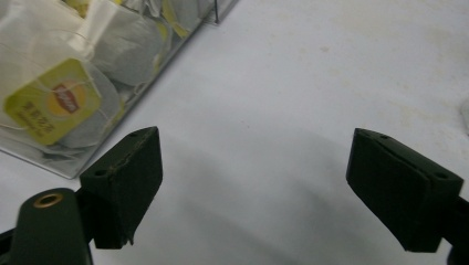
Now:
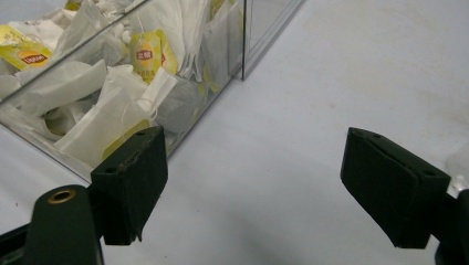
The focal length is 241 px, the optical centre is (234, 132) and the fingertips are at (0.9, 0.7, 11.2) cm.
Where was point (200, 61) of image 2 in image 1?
out of view
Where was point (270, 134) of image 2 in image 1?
[251, 84]
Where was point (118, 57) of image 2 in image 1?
out of view
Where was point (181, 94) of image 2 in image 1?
[133, 33]
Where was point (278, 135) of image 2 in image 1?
[261, 85]
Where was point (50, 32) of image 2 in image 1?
out of view
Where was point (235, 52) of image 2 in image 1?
out of view
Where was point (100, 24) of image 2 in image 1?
out of view
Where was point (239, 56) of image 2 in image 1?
out of view
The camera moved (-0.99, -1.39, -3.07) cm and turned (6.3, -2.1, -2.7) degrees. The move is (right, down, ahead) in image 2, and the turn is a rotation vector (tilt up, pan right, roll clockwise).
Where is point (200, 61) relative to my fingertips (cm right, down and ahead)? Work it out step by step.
In image 1: out of view, so can't triangulate
Depth by eye ~ 15.9 cm
Right of the camera = (x - centre x) * depth / focal length = (200 - 234) * 15.9 / 241 = -2.2 cm
Down from the camera = (y - centre y) * depth / focal length = (61 - 132) * 15.9 / 241 = -4.7 cm
From the fingertips = (right, down, depth) - fingertips = (-2.2, -4.7, 15.9) - (0.9, 0.7, 11.2) = (-3.1, -5.4, 4.7) cm
Between the fingers? no
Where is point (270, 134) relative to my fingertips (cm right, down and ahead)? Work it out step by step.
In image 1: (251, 84)
Lens distortion: small
Corrected for the turn = (251, 84) rotated by (-6.3, 2.1, 2.7) degrees = (261, 112)
Shift in y = 112 - 134 = -22 px
Pixels from centre = 112 - 132 = -20 px
Depth = (focal length * move down - pixels from centre * move ahead) / shift = (241 * (-1.39) - (-20) * (-3.07)) / (-22) = (-334.99 - 61.4) / (-22) = -396.39 / (-22) = 18.0 cm
Right of the camera = (x - centre x) * depth / focal length = (270 - 234) * 18.0 / 241 = 2.7 cm
Down from the camera = (y - centre y) * depth / focal length = (134 - 132) * 18.0 / 241 = 0.1 cm
From the fingertips = (right, down, depth) - fingertips = (2.7, 0.1, 18.0) - (0.9, 0.7, 11.2) = (1.8, -0.6, 6.8) cm
Between the fingers? no
